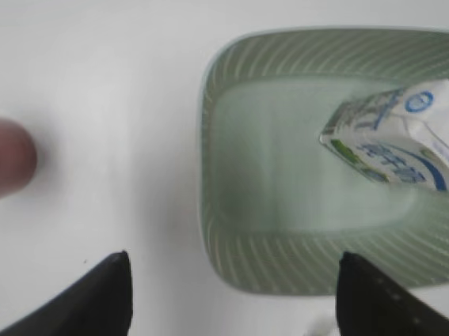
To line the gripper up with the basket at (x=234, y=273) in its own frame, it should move 0.3 centimetres right and 8.6 centimetres down.
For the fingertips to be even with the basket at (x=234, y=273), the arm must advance 12.6 centimetres.
